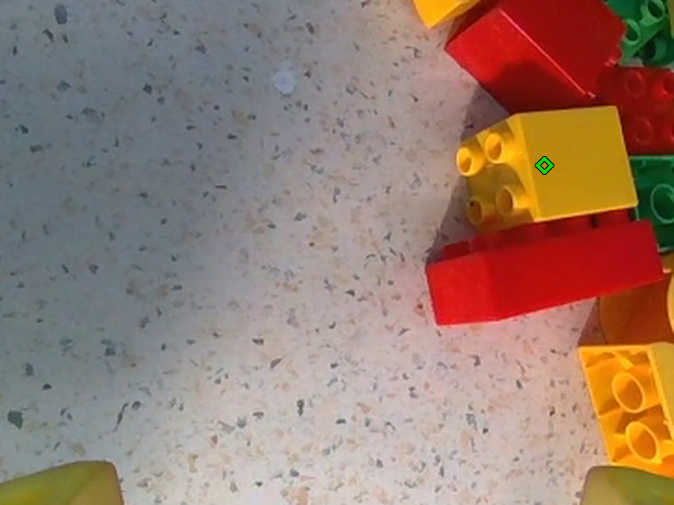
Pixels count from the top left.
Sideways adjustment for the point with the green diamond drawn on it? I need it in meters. right 0.055 meters
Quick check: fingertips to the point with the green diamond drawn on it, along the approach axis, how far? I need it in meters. 0.127 meters
